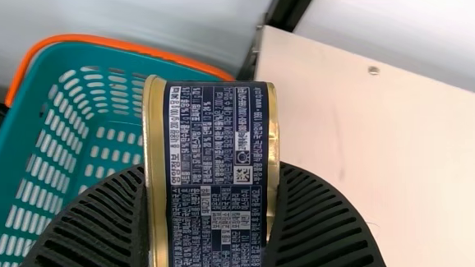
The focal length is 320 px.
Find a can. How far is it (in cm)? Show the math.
Location: (219, 191)
Edge pixels: (148, 192), (276, 186)
Size in the image = √((276 - 148)² + (192 - 186)²) = 128 px
Real size ≈ 4.6 cm
Depth = focal length · real size / size in the image = 320 · 4.6 / 128 = 11.5 cm
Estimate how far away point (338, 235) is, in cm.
9.1
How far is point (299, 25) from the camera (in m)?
0.500
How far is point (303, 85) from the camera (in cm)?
43.3
